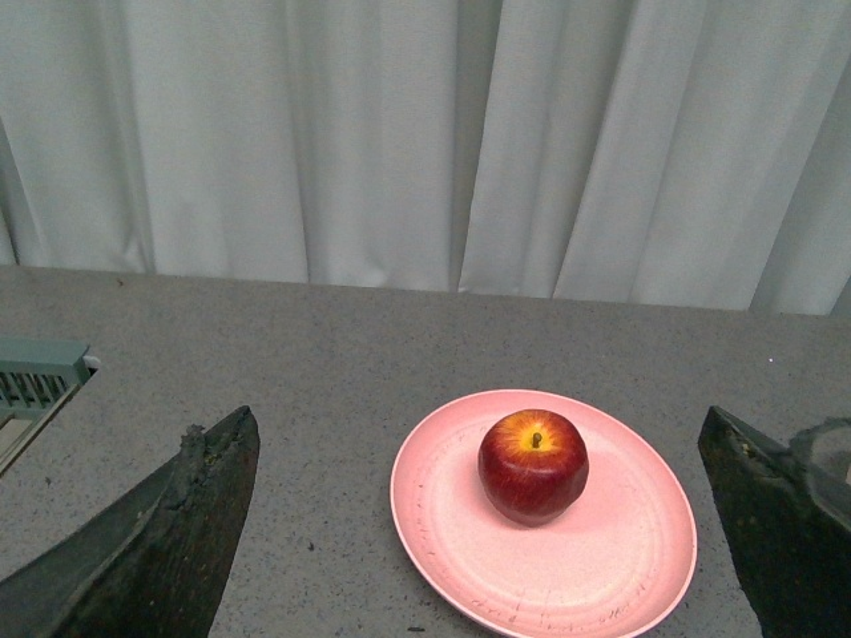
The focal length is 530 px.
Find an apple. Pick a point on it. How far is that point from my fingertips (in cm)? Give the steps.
Where the fingertips would meet: pixel (478, 423), depth ~ 10.2 cm
Apple: pixel (533, 455), depth ~ 37.2 cm
Ahead = object depth - fingertip depth = 37.2 - 10.2 = 27.0 cm
Right of the fingertips ~ 6.6 cm
Down from the fingertips ~ 7.1 cm
Total distance = sqrt(ahead**2 + right**2 + down**2) = sqrt(27.0**2 + 6.6**2 + 7.1**2) = 28.7 cm
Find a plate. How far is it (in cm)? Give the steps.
Position in the image: (604, 570)
Edge pixels: (392, 513), (692, 513)
Size in pixels = 692 - 392 = 300 px
Physical size ~ 22.3 cm
Distance = focal length * physical size / size in pixels = 530 * 22.3 / 300 = 39.4 cm
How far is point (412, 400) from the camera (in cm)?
52.6
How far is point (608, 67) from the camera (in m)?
0.557
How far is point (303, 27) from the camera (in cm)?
54.7
